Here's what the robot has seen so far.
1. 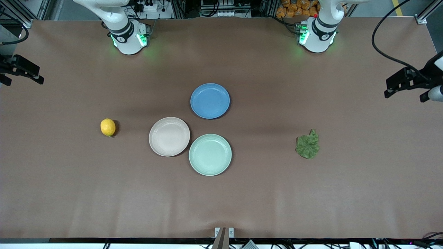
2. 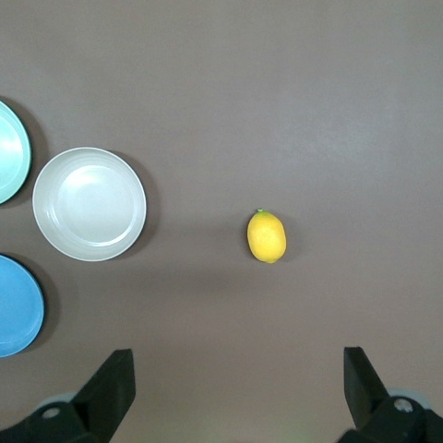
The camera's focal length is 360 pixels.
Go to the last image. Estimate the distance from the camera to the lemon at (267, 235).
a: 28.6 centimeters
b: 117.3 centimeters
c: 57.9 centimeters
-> c
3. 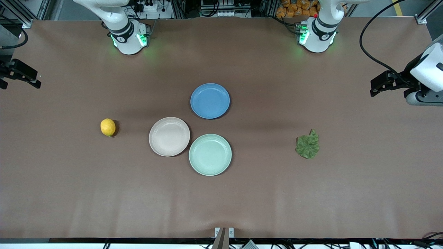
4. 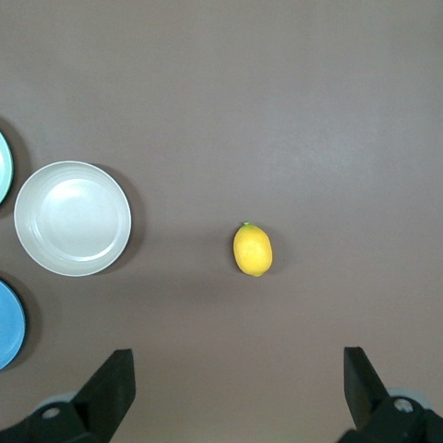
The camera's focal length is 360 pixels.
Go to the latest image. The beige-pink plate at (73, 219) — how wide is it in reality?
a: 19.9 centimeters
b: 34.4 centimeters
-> a
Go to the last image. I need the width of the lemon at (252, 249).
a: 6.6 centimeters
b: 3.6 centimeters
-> a
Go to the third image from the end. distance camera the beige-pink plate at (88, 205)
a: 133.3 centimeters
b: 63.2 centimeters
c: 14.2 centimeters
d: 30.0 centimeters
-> b
